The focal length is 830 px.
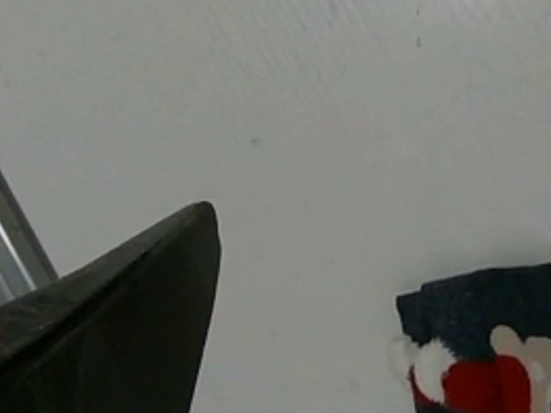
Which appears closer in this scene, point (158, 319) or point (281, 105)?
point (158, 319)

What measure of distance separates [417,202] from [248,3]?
0.097m

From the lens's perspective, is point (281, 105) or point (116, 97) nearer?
point (281, 105)

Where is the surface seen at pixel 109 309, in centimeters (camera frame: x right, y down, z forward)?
(-1.9, 1.2, 10.5)

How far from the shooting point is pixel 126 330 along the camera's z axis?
0.111m

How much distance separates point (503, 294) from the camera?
0.267 metres

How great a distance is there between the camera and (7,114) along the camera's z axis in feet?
1.301

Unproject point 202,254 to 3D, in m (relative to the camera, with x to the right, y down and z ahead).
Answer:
(-0.012, 0.008, 0.146)

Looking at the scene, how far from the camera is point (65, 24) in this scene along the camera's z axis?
361 mm

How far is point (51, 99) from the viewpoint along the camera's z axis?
1.239 ft

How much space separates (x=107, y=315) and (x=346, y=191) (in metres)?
0.202

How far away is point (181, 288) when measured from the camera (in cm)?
13.3

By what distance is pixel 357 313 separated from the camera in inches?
12.27

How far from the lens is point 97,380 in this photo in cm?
10.2

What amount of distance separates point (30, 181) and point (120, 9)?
10.1 centimetres

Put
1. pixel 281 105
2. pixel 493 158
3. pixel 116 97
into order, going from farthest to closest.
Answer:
pixel 116 97
pixel 281 105
pixel 493 158

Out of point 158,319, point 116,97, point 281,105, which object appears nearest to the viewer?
point 158,319

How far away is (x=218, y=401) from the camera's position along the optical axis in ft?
1.201

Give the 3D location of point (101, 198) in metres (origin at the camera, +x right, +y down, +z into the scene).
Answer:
(-0.074, -0.005, 0.375)

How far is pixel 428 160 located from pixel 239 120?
8.0cm

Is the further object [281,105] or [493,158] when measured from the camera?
[281,105]

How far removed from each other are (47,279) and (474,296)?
222 millimetres

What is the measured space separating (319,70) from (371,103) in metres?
0.024
